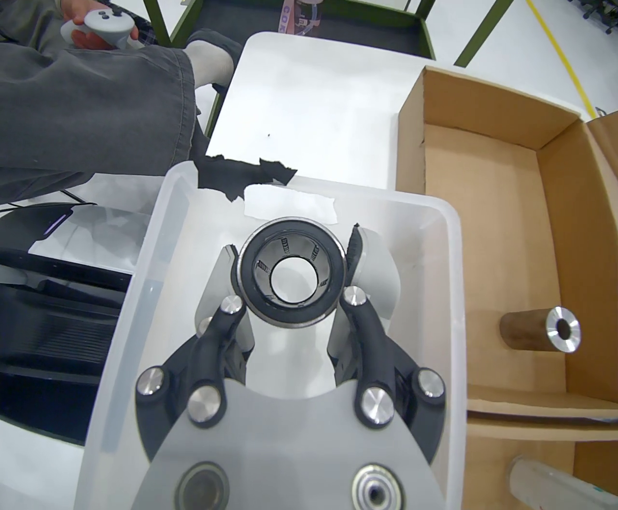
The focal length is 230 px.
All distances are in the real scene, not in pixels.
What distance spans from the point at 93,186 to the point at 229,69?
741 millimetres

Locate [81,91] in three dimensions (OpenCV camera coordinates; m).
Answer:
(-0.236, -0.165, 0.225)

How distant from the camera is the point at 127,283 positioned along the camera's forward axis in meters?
0.478

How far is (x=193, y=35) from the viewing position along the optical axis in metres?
0.428

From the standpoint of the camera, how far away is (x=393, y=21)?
25.39 inches

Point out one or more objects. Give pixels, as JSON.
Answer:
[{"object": "ring-shaped bearing", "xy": [249, 285]}]

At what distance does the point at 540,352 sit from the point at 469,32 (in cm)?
219.5

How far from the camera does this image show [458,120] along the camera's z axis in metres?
0.283

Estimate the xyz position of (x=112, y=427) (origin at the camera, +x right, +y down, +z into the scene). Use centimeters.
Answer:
(-10.2, 9.7, 11.4)

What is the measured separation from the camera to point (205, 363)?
0.067 meters

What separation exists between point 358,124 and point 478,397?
31.9cm

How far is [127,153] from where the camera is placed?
27.9 centimetres

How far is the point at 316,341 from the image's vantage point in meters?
0.216

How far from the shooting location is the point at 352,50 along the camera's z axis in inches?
13.20

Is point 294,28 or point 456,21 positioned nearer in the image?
point 294,28

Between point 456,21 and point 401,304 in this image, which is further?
point 456,21

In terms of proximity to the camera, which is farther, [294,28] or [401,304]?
[294,28]
